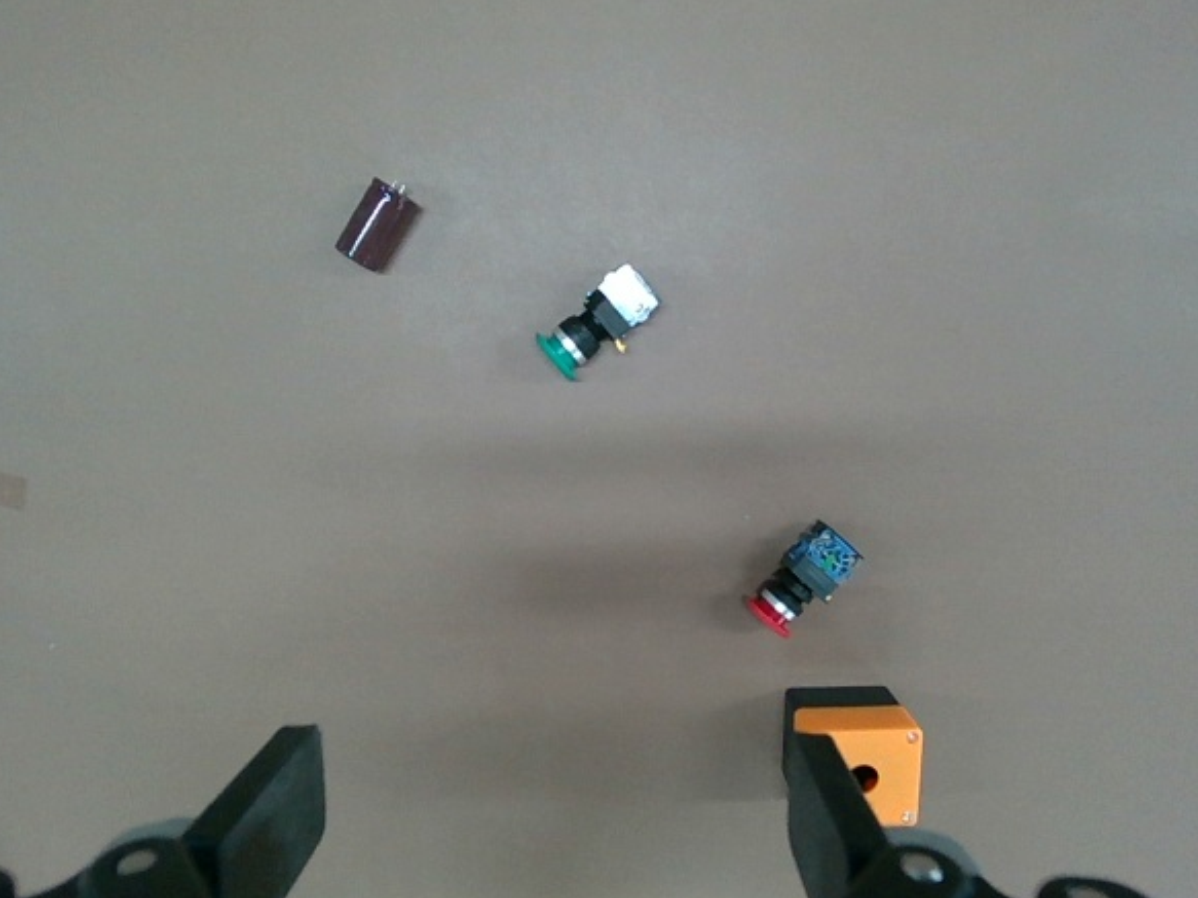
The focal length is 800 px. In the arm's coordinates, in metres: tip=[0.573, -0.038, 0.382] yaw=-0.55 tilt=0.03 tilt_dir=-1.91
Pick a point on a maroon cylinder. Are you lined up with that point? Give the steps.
Maroon cylinder: pixel (385, 214)
Spot straight below the gripper: (590, 464)
Gap right in the image ≈ -0.123 m
Gap up in the image ≈ 0.163 m
Image right, in the arm's axes = (cos(yaw), sin(yaw)) = (cos(-0.55), sin(-0.55)) = (0.853, -0.523)
Image up, in the arm's axes = (-sin(yaw), cos(yaw)) = (0.523, 0.853)
Move = gap right × image right + gap up × image up = -0.123 × (0.853, -0.523) + 0.163 × (0.523, 0.853) = (-0.020, 0.203) m
Target = tip + move = (0.573, -0.038) + (-0.020, 0.203) = (0.553, 0.165) m
Distance to move = √((-0.020)² + 0.203²) = 0.204 m
Lined up (within 0.02 m)? 0.204 ≥ 0.02, so no
